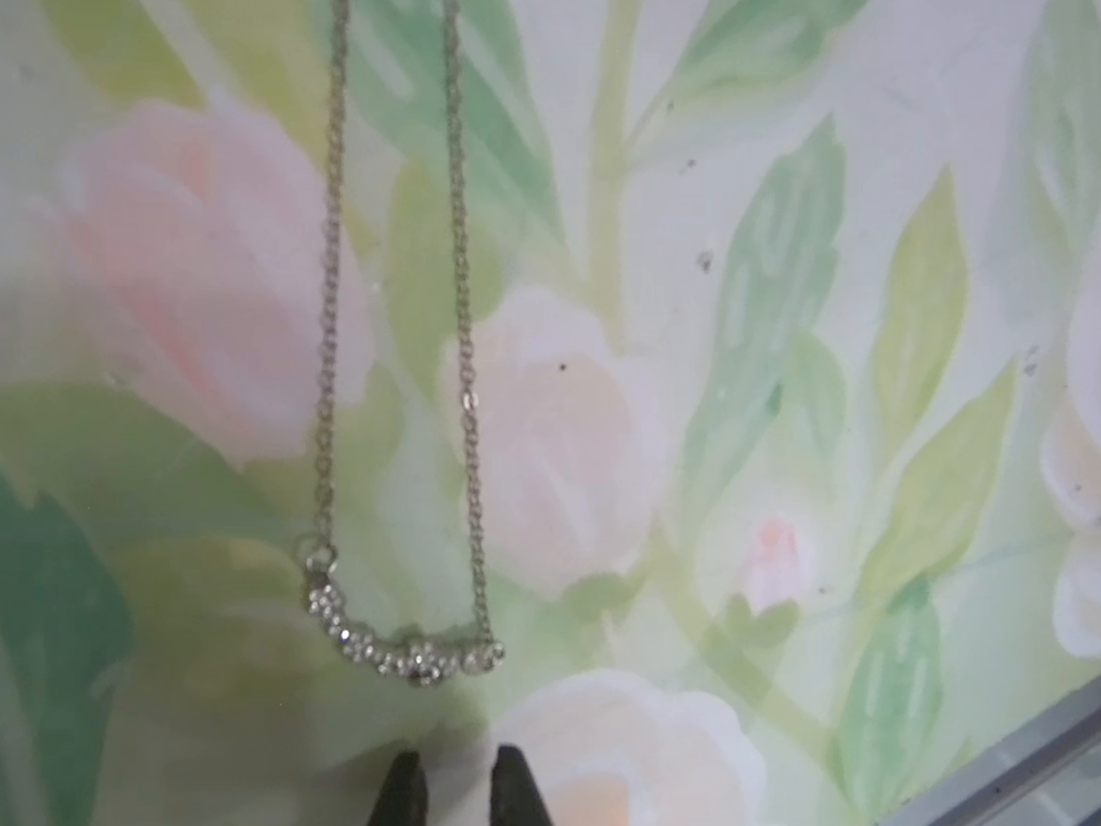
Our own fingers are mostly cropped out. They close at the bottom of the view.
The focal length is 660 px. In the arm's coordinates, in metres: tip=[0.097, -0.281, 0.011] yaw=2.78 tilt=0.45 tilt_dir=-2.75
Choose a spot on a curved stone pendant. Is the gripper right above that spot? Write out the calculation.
Curved stone pendant: at (409, 649)
Going straight down, the gripper lands at: (454, 769)
Error right in the image ≈ -0.006 m
Error up in the image ≈ 0.020 m
Image right, in the arm's axes = (cos(yaw), sin(yaw)) = (cos(2.78), sin(2.78)) = (-0.935, 0.354)
Image up, in the arm's axes = (-sin(yaw), cos(yaw)) = (-0.354, -0.935)
Move = error right × image right + error up × image up = -0.006 × (-0.935, 0.354) + 0.020 × (-0.354, -0.935) = (-0.001, -0.021) m
Goal = tip + move = (0.097, -0.281) + (-0.001, -0.021) = (0.096, -0.302) m
Length of the move = √((-0.001)² + (-0.021)²) = 0.021 m
Lined up (within 0.02 m)? 0.021 ≥ 0.02, so no
